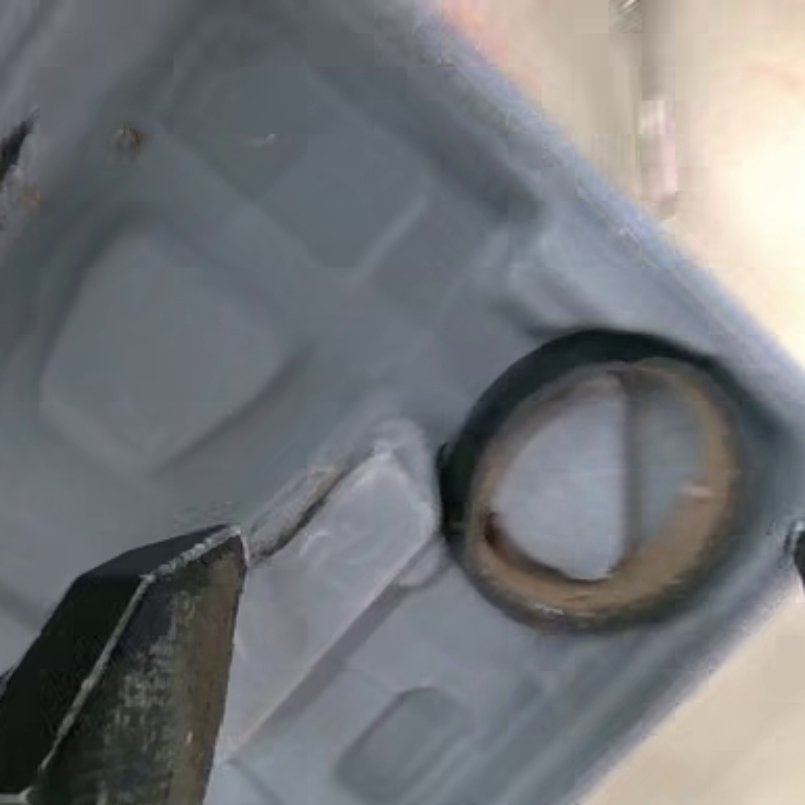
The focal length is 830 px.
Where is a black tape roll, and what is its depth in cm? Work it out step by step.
Location: (676, 559)
Edges: (508, 613), (684, 354)
Size in the image = sqrt((684 - 508)^2 + (613 - 354)^2) = 313 px
Real size: about 4.5 cm
Distance from the camera = focal length * real size / size in the image = 830 * 4.5 / 313 = 11.9 cm
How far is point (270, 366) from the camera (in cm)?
11.1
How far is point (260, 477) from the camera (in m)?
0.115
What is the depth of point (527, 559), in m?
0.120
